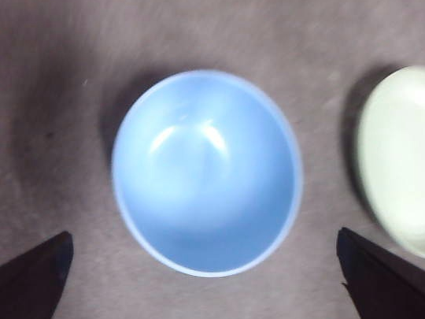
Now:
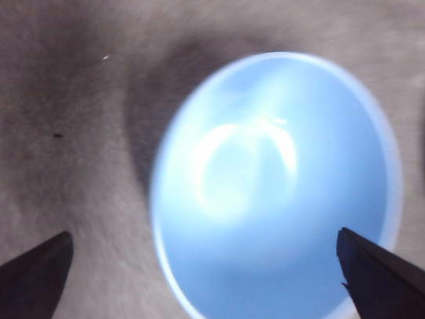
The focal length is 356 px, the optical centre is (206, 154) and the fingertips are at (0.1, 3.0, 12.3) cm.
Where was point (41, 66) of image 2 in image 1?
[38, 87]
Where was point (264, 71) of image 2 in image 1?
[194, 86]
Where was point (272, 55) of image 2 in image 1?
[198, 73]
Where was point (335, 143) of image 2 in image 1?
[256, 142]
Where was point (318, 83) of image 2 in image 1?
[237, 98]
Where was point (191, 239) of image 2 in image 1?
[150, 212]
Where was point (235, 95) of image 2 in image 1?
[177, 106]
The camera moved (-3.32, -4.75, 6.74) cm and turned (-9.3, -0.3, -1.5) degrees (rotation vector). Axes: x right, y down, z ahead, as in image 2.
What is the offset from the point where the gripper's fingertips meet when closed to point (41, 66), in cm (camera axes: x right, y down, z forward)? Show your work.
In image 1: (38, 87)
Lens distortion: small
With the camera's turn undone = (38, 87) rotated by (9.3, 0.3, 1.5) degrees = (35, 20)
Parallax in y = 20 − 66 = -46 px
Pixels from centre = 20 − 154 = -134 px
Depth = (focal length × move down − pixels from centre × move ahead) / parallax = (356 × (-4.75) − (-134) × 6.74) / (-46) = (-1691 − (-903.16)) / (-46) = -787.84 / (-46) = 17.1 cm
Right of the camera = (x − centre x) × depth / focal length = (41 − 206) × 17.1 / 356 = -7.9 cm
Down from the camera = (y − centre y) × depth / focal length = (66 − 154) × 17.1 / 356 = -4.2 cm
Offset = (right, down, depth) − fingertips = (-7.9, -4.2, 17.1) − (0.1, 3.0, 12.3) = (-8.0, -7.2, 4.8) cm
Between the fingers? no
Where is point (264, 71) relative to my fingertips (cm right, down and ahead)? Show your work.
In image 1: (194, 86)
Lens distortion: small
With the camera's turn undone = (194, 86) rotated by (9.3, 0.3, 1.5) degrees = (198, 23)
Parallax in x = 198 − 264 = -66 px
Pixels from centre = 198 − 206 = -8 px
Depth = (focal length × move right − pixels from centre × move ahead) / parallax = (356 × (-3.32) − (-8) × 6.74) / (-66) = (-1181.92 − (-53.92)) / (-66) = -1128 / (-66) = 17.1 cm
Right of the camera = (x − centre x) × depth / focal length = (264 − 206) × 17.1 / 356 = 2.8 cm
Down from the camera = (y − centre y) × depth / focal length = (71 − 154) × 17.1 / 356 = -4.0 cm
Offset = (right, down, depth) − fingertips = (2.8, -4.0, 17.1) − (0.1, 3.0, 12.3) = (2.7, -7.0, 4.8) cm
Between the fingers? no
